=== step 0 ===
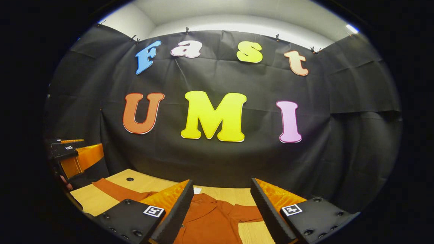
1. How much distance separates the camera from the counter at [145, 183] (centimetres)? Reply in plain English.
Approximately 57.6 cm.
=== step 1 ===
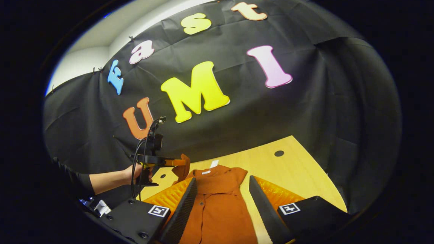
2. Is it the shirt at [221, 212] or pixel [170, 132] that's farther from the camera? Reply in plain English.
Pixel [170, 132] is further away.
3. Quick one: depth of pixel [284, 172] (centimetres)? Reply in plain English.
Estimated at 43.7 cm.
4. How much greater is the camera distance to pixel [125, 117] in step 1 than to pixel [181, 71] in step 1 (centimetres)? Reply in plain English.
Pixel [125, 117] in step 1 sits 10.7 cm further back.
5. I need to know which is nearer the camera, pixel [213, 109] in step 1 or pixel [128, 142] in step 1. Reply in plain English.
Pretty sure it's pixel [213, 109] in step 1.
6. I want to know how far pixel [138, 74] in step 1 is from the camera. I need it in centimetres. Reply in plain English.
The depth is 67.4 cm.
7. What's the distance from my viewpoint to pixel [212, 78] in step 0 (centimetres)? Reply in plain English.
About 76.1 cm from the camera.
